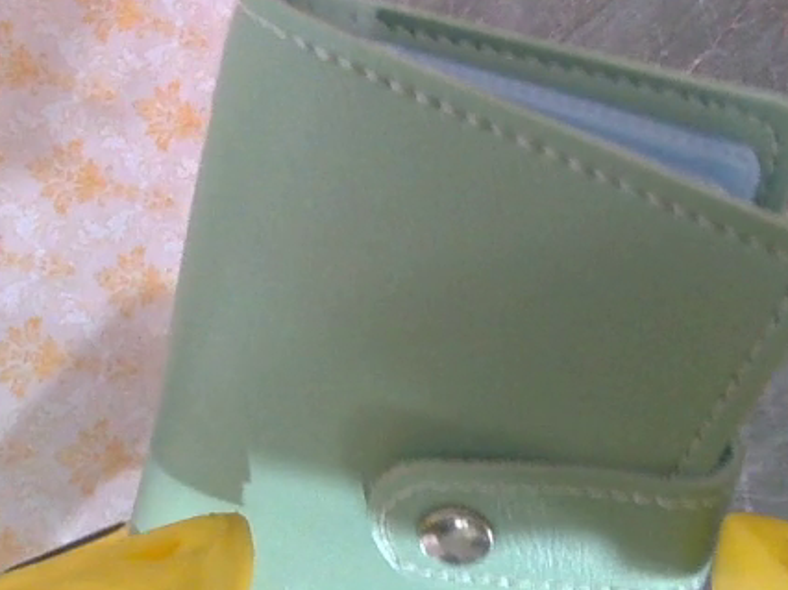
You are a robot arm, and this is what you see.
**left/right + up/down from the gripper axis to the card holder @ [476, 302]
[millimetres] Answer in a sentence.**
It's 1mm left and 32mm up in the gripper's frame.

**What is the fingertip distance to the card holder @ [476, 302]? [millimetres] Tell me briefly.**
33mm, roughly.

